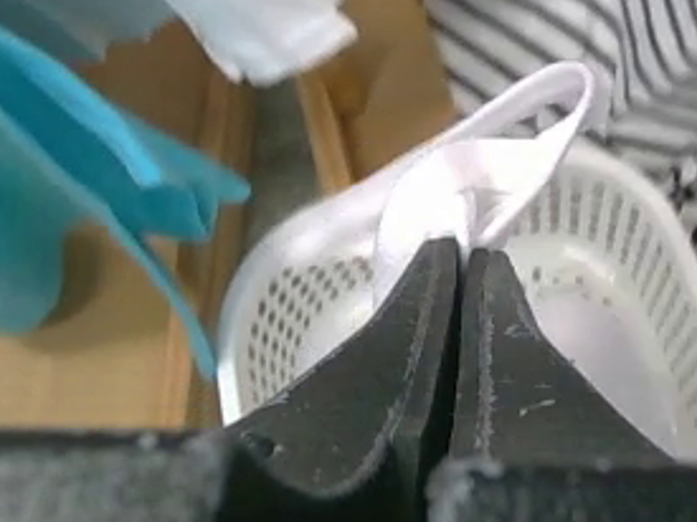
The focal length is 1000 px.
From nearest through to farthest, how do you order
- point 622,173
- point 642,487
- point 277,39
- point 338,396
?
point 642,487 < point 338,396 < point 277,39 < point 622,173

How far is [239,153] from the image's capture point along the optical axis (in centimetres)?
60.5

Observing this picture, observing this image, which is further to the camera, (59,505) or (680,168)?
(680,168)

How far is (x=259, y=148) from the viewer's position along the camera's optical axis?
2.083ft

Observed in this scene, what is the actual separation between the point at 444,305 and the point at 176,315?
0.475m

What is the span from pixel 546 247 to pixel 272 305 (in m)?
0.160

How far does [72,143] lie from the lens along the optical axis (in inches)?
14.55

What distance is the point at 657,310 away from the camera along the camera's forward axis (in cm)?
52.7

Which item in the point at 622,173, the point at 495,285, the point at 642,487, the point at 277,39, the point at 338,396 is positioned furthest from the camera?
the point at 622,173

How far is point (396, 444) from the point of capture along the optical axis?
78 mm

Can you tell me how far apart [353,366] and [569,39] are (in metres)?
0.444

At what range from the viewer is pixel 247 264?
522mm

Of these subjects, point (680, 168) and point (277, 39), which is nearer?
point (277, 39)

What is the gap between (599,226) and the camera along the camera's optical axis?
1.798 feet

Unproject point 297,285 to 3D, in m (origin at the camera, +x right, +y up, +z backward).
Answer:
(-0.026, -0.012, -0.550)

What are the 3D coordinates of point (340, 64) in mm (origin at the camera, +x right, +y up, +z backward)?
(-4, 116, -586)

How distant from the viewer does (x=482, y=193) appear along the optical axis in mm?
172

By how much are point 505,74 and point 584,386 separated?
1.493 feet

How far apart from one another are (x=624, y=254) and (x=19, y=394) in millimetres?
356

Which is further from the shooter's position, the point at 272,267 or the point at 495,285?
the point at 272,267

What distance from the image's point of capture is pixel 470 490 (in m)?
0.034

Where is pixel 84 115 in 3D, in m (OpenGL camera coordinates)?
(-0.089, 0.051, -0.354)

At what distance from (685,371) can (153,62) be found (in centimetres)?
36.7
